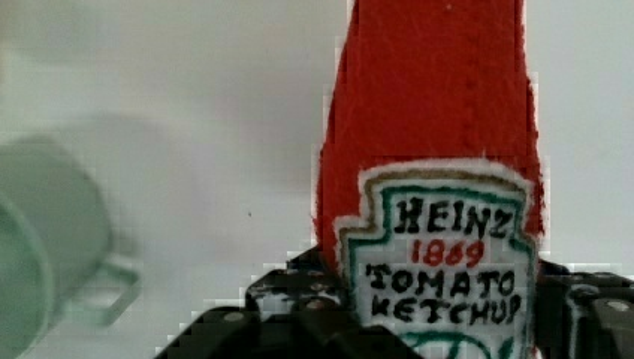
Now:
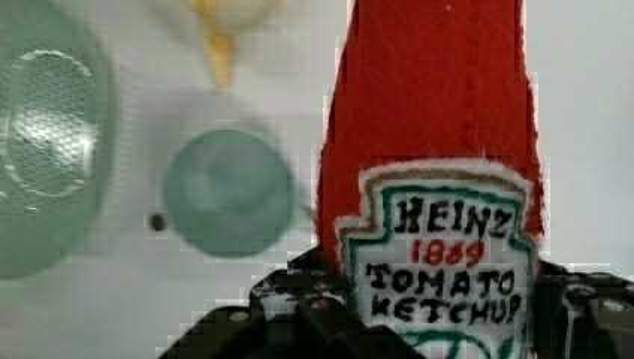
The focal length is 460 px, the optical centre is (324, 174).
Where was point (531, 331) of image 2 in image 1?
on the gripper
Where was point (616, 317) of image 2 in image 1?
on the gripper
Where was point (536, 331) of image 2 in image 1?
on the gripper
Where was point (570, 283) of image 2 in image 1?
on the gripper
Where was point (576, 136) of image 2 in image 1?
out of view
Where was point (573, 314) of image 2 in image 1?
on the gripper
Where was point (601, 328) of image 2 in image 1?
on the gripper
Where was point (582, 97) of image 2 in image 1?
out of view
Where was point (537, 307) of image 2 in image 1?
on the gripper
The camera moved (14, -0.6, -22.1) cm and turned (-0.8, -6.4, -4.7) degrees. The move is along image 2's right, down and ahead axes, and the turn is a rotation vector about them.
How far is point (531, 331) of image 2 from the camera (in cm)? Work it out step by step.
Match in image 1: it moves with the camera, so can't triangulate
Depth ≈ 13.0 cm
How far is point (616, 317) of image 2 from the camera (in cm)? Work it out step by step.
Match in image 1: it moves with the camera, so can't triangulate
Depth ≈ 10.6 cm
